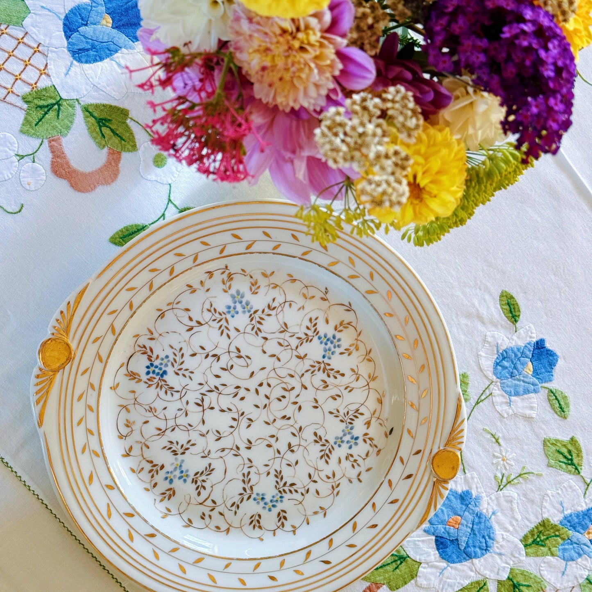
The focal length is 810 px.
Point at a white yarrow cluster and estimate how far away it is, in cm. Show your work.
Position in the image: (373, 142)
Edges: (366, 91), (381, 207)
Apparent size = √((381 - 366)² + (207 - 91)²) = 117 px
Actual size ≈ 5.4 cm
Distance = focal length · actual size / apparent size = 810 · 5.4 / 117 = 37.4 cm
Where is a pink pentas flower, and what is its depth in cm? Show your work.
Position in the image: (200, 114)
Edges: (175, 48), (227, 180)
Apparent size = √((227 - 175)² + (180 - 48)²) = 142 px
Actual size ≈ 7.1 cm
Distance = focal length · actual size / apparent size = 810 · 7.1 / 142 = 40.5 cm
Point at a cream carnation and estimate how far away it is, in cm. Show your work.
Position in the image: (471, 115)
Edges: (442, 82), (497, 141)
Apparent size = √((497 - 442)² + (141 - 82)²) = 81 px
Actual size ≈ 4.1 cm
Distance = focal length · actual size / apparent size = 810 · 4.1 / 81 = 41.0 cm
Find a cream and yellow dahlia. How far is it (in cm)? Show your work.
Position in the image: (287, 57)
Edges: (230, 24), (333, 85)
Apparent size = √((333 - 230)² + (85 - 24)²) = 120 px
Actual size ≈ 5.6 cm
Distance = focal length · actual size / apparent size = 810 · 5.6 / 120 = 37.8 cm
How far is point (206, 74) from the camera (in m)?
0.395
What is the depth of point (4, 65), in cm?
57.5
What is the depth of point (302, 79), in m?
0.379
